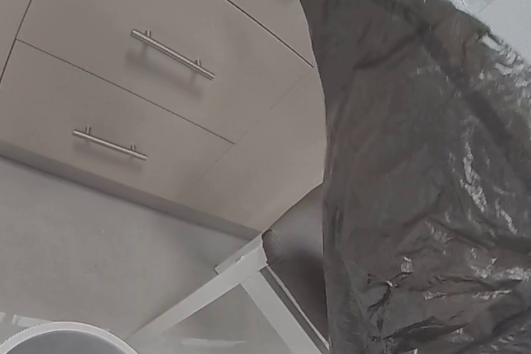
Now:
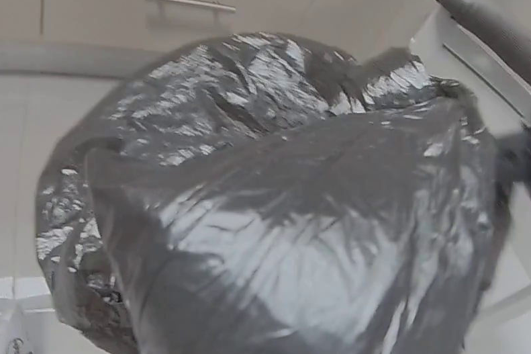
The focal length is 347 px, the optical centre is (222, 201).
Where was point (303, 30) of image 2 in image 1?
[198, 187]
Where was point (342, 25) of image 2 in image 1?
[240, 182]
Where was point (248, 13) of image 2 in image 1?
[159, 160]
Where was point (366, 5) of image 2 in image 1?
[265, 172]
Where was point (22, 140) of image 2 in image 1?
out of view
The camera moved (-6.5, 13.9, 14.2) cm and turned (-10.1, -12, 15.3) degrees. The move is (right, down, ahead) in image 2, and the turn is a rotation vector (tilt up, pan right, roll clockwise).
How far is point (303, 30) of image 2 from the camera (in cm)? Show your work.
Same point in image 1: (198, 187)
Lens distortion: too large to triangulate
Estimated depth ≈ 62.8 cm
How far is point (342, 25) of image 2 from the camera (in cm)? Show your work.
Same point in image 1: (240, 182)
Lens distortion: too large to triangulate
Estimated depth ≈ 63.4 cm
